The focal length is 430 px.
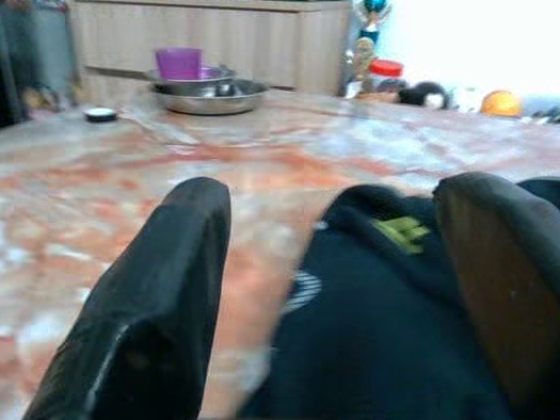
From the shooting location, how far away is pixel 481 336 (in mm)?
84

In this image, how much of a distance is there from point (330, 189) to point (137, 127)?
31.9 cm

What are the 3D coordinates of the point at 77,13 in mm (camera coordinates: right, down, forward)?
(-498, -484, 1029)

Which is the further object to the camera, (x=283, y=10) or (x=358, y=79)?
(x=358, y=79)

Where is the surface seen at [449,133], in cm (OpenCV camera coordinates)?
(25.9, -11.7, 65.8)

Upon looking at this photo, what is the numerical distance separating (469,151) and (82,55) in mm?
967

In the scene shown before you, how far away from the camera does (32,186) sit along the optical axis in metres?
0.41

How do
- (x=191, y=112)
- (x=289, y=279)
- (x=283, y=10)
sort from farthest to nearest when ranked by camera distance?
(x=283, y=10)
(x=191, y=112)
(x=289, y=279)

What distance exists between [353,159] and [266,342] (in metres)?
0.33

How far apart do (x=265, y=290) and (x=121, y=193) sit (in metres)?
0.20

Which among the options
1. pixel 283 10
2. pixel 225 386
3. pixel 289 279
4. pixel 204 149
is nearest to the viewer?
pixel 225 386

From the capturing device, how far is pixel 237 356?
23.5 cm

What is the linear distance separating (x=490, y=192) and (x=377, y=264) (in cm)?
16.0

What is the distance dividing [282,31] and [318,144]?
1.447 feet

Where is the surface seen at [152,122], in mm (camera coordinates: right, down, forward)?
(-193, -133, 639)

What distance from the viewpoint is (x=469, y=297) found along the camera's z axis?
8.9 centimetres

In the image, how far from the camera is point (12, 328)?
0.24 meters

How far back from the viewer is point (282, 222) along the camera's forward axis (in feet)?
1.22

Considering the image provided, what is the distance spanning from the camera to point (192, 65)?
2.324 ft

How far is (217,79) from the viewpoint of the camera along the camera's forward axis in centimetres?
72.5

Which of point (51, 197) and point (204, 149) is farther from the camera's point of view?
point (204, 149)

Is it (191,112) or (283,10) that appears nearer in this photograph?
(191,112)

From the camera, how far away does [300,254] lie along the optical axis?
32.9 cm
